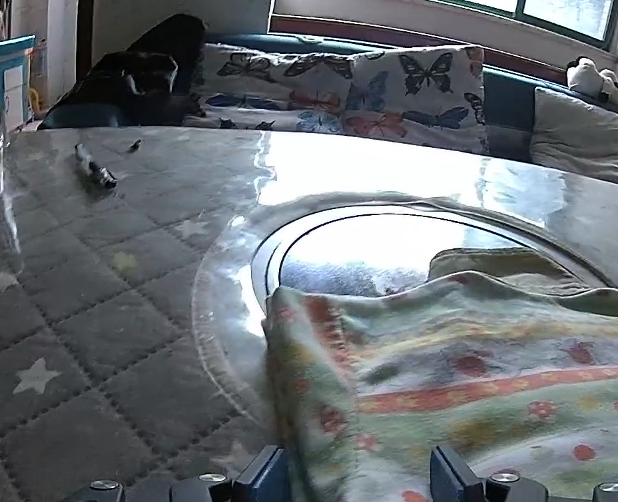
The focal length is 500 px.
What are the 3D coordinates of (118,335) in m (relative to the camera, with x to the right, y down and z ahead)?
(-0.095, 0.039, 0.231)

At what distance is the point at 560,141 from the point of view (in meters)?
1.965

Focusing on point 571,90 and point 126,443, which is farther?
point 571,90

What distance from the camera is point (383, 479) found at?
0.149 meters

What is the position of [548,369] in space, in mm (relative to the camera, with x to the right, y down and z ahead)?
(111, 53, 207)

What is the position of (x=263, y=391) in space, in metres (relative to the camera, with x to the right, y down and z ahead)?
(-0.020, 0.060, 0.207)

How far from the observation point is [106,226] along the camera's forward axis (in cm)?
33.6

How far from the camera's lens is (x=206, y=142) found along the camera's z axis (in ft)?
1.768

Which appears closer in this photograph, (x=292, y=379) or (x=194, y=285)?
(x=292, y=379)

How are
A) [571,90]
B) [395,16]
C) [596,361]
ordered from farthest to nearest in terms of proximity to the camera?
[395,16] > [571,90] > [596,361]

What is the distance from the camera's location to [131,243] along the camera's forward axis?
1.039 ft

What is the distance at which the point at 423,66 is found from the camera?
186.9cm

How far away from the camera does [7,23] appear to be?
321.2 cm

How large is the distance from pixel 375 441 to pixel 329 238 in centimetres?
19.8

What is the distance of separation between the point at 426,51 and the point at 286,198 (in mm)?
1717

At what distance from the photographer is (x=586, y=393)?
19.1cm

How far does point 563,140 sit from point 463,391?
6.995ft

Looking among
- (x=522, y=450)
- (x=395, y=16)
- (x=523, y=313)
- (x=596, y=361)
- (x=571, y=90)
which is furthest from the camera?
(x=395, y=16)

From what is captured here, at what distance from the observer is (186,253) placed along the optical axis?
0.310 meters

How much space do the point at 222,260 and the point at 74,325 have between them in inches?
4.03

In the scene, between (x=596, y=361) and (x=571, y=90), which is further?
(x=571, y=90)

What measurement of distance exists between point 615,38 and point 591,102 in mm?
1137

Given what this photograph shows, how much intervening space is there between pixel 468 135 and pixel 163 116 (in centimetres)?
117.3
